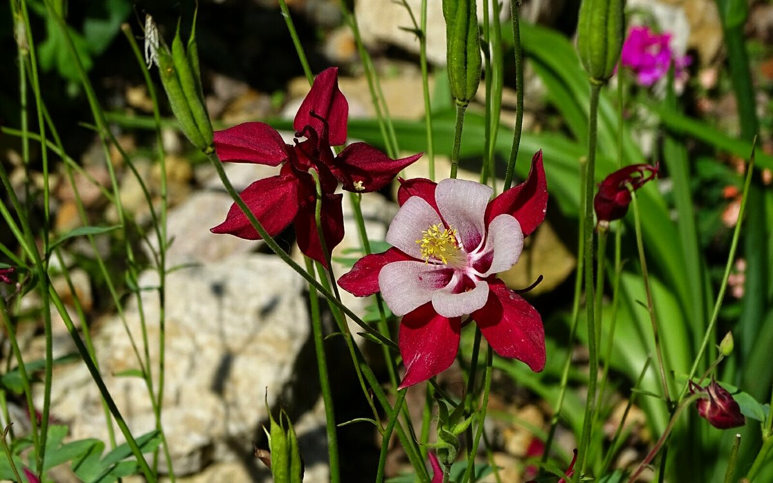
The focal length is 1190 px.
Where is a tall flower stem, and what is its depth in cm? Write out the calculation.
Position in the image: (587, 277)
Endpoints: (575, 480), (594, 82)
Apparent size = sqrt((594 - 575)^2 + (480 - 82)^2) = 398 px
Real size ≈ 8.1 cm
Distance from the camera = focal length * real size / apparent size = 1190 * 8.1 / 398 = 24.2 cm
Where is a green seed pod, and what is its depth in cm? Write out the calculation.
Position in the image: (192, 84)
Endpoints: (178, 22), (209, 144)
Apparent size = sqrt((209 - 178)^2 + (144 - 22)^2) = 126 px
Real size ≈ 2.3 cm
Distance from the camera = focal length * real size / apparent size = 1190 * 2.3 / 126 = 21.7 cm
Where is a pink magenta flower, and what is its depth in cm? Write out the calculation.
Position in the image: (457, 270)
Endpoints: (415, 383), (540, 151)
Apparent size = sqrt((540 - 415)^2 + (383 - 151)^2) = 264 px
Real size ≈ 5.7 cm
Distance from the camera = focal length * real size / apparent size = 1190 * 5.7 / 264 = 25.7 cm
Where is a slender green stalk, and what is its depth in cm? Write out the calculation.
Position in the image: (571, 333)
Endpoints: (543, 474), (585, 161)
Apparent size = sqrt((585 - 543)^2 + (474 - 161)^2) = 316 px
Real size ≈ 8.6 cm
Distance from the camera = focal length * real size / apparent size = 1190 * 8.6 / 316 = 32.4 cm
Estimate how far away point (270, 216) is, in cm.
26.1
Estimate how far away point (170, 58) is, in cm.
21.5
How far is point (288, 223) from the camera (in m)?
0.258
